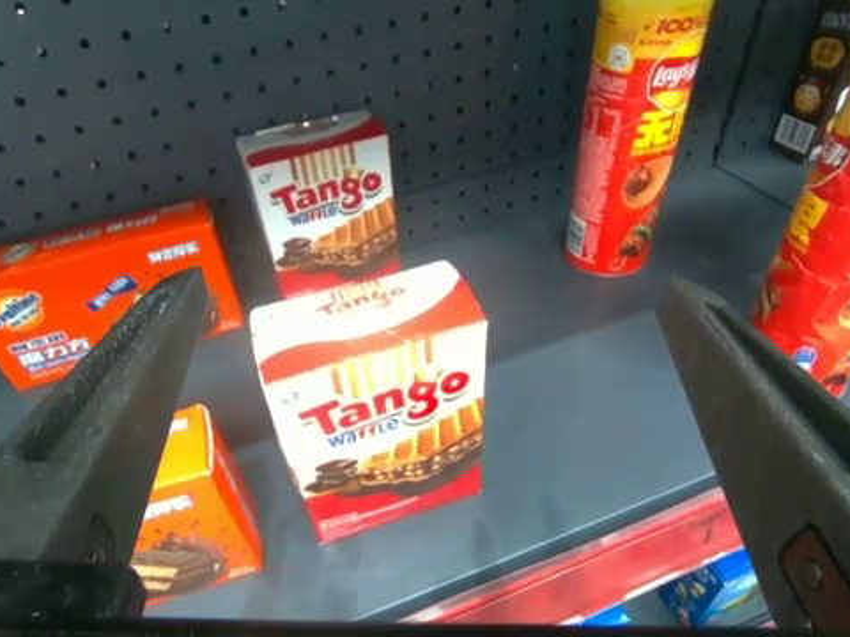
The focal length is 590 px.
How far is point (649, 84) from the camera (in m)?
0.38
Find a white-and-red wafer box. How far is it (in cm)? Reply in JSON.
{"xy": [369, 347], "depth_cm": 24.0}
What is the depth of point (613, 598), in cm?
32.6
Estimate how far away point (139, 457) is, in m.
0.09
